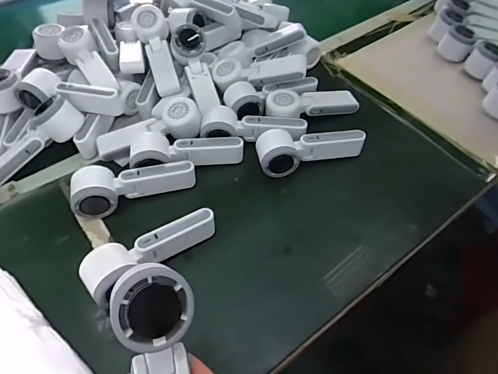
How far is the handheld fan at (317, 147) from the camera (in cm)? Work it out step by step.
Edges: (256, 151), (361, 151)
Physical size ≈ 16.2 cm
Apparent size = 361 - 256 = 105 px
Focal length ≈ 380 px
Depth = focal length * physical size / apparent size = 380 * 16.2 / 105 = 58.6 cm
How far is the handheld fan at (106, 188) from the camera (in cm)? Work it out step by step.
Edges: (69, 190), (195, 184)
Physical size ≈ 18.2 cm
Apparent size = sqrt((195 - 69)^2 + (190 - 184)^2) = 126 px
Depth = focal length * physical size / apparent size = 380 * 18.2 / 126 = 54.9 cm
